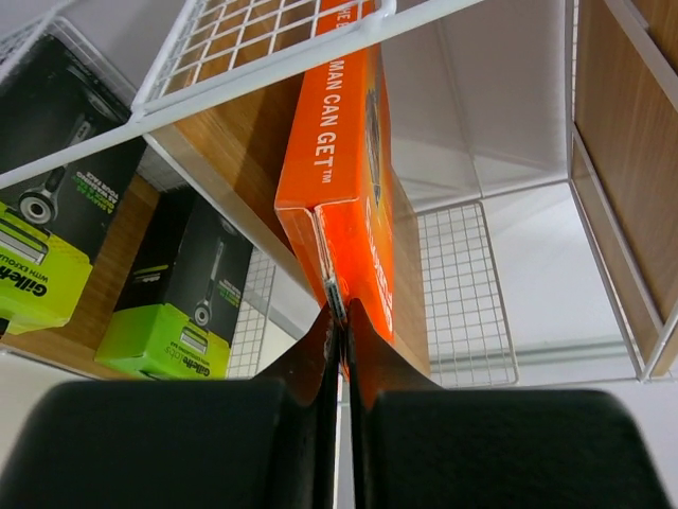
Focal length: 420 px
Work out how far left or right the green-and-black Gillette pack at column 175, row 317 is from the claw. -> Left 14.0 centimeters
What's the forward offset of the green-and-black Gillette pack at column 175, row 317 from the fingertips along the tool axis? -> 10.0 centimeters
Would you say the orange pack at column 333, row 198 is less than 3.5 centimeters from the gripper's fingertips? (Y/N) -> N
